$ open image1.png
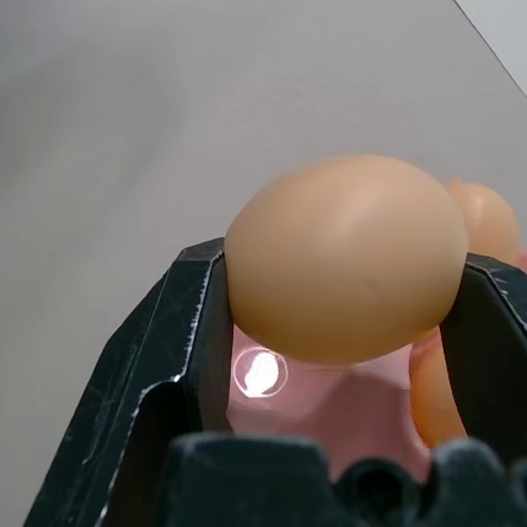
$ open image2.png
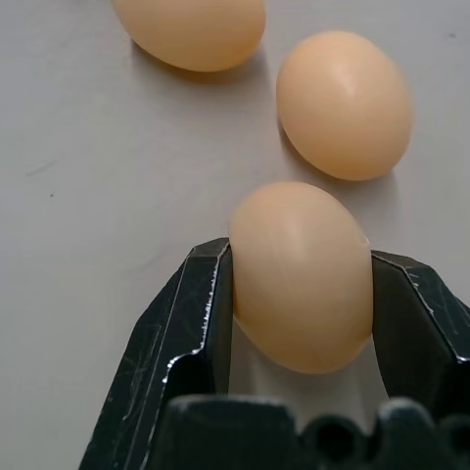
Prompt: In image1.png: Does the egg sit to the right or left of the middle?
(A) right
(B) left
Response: A

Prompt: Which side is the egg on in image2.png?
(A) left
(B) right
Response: B

